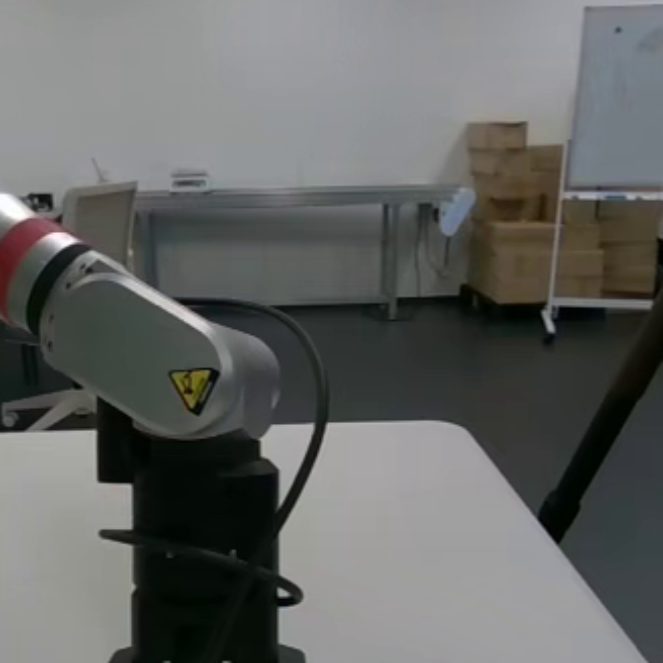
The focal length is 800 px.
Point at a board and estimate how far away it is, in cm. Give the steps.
Position in the image: (639, 85)
Opposite edges: (653, 5), (653, 188)
Apparent span = 188 − 5 = 183 px
Real span ≈ 93.8 cm
Depth = focal length × real span ÷ apparent span = 800 × 93.8 ÷ 183 = 410.1 cm
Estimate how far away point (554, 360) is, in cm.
435.5
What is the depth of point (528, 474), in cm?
293.9
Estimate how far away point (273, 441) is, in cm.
110.0
